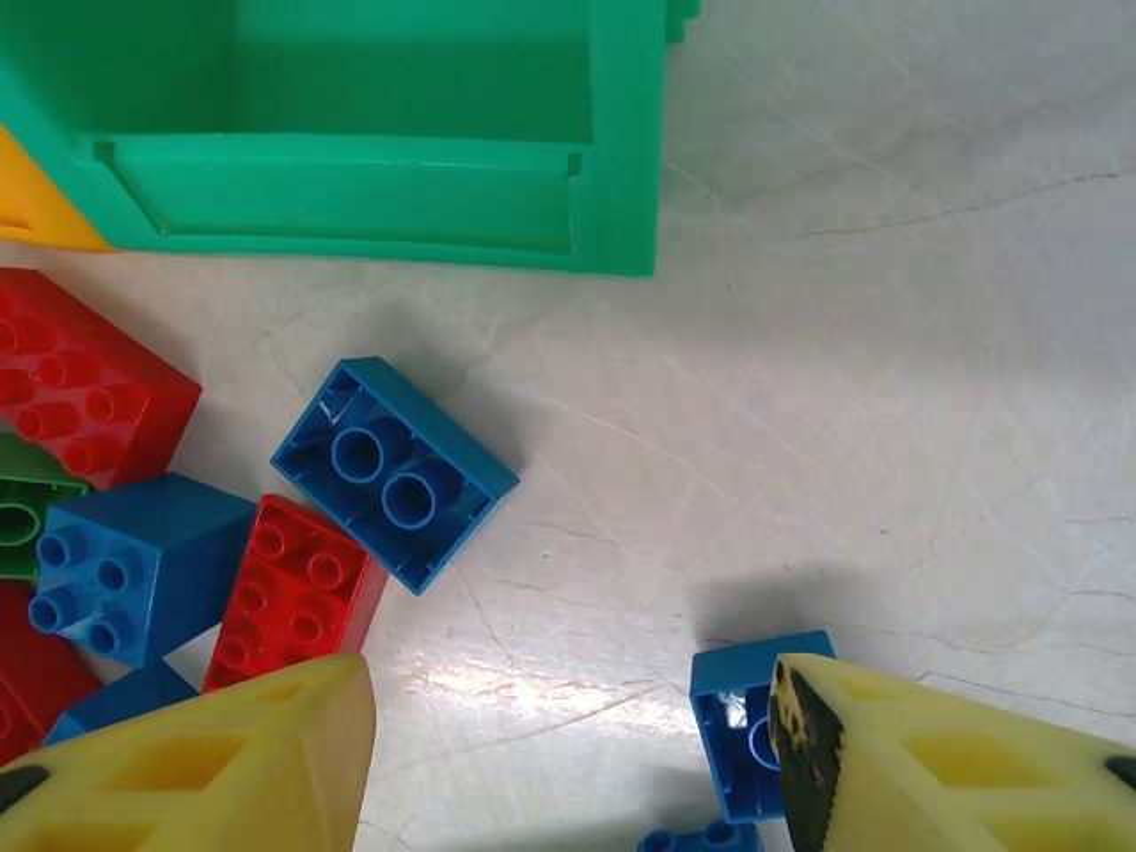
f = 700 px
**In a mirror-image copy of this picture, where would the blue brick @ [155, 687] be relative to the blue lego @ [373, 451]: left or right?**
right

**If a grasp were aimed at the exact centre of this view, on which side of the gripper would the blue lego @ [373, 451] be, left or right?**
left

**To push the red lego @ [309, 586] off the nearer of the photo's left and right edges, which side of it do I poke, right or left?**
right

